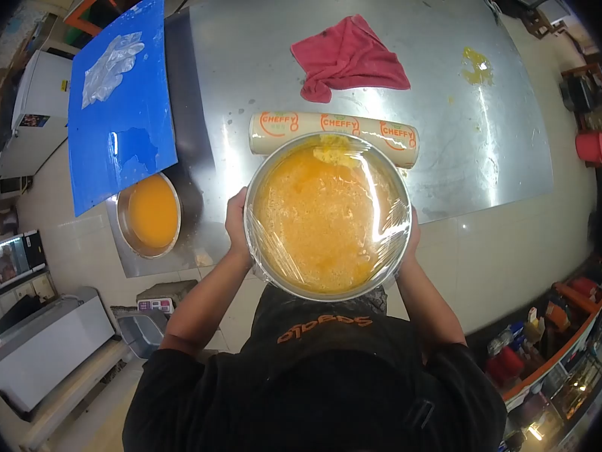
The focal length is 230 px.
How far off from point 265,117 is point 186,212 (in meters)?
0.299

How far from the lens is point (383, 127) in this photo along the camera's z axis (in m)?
0.377

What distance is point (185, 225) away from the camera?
522mm

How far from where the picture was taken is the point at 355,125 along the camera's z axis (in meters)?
0.379

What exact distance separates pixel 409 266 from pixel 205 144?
490 millimetres

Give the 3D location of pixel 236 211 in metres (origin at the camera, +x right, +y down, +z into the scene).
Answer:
(-0.086, -0.020, 0.300)

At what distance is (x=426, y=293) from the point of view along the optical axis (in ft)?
1.040

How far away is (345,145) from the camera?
0.298 meters

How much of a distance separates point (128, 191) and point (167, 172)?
0.123 m

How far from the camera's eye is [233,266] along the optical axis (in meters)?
0.332

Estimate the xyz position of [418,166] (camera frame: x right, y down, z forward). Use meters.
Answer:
(0.268, -0.135, 0.466)

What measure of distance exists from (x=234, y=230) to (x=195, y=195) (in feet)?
0.889

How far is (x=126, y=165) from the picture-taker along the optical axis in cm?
40.0

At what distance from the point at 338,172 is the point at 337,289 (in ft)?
0.564

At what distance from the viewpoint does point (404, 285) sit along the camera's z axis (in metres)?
0.344

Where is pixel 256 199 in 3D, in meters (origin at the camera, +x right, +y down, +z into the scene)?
(-0.064, -0.038, 0.331)

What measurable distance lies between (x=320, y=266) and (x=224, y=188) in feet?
0.961

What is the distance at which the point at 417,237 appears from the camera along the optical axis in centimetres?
32.1
